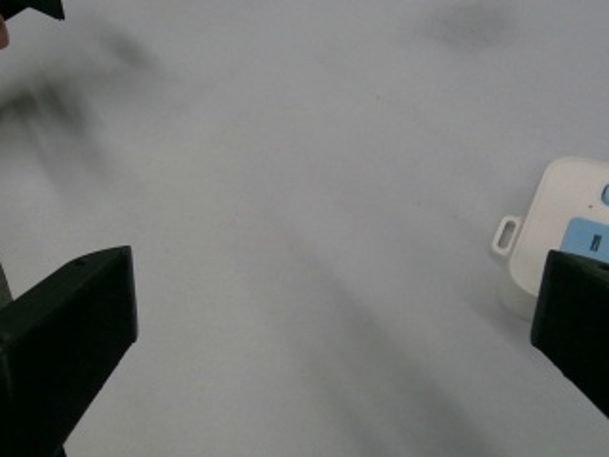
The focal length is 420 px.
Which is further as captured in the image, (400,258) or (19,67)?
(19,67)

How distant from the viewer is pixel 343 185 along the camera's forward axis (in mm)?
239

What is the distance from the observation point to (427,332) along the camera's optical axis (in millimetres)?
189

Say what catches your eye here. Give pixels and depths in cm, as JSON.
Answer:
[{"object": "strip", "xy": [596, 237], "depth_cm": 16.5}]

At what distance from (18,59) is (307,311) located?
0.413 m

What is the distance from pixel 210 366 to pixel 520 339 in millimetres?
143

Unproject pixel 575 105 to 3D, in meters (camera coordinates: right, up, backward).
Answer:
(0.148, 0.067, -0.229)

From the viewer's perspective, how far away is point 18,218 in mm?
291

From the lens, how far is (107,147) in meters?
0.306

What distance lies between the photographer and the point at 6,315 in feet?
0.204

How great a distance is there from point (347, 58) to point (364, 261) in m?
0.157

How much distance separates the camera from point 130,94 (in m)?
0.332

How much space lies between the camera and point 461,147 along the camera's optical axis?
23.2 centimetres

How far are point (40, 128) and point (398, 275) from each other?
1.046 feet

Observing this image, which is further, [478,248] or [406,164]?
[406,164]

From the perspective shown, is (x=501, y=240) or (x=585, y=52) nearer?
(x=501, y=240)

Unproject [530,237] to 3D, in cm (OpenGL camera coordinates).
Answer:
(9.1, -0.3, -17.0)

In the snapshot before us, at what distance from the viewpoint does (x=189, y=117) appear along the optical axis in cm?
30.0
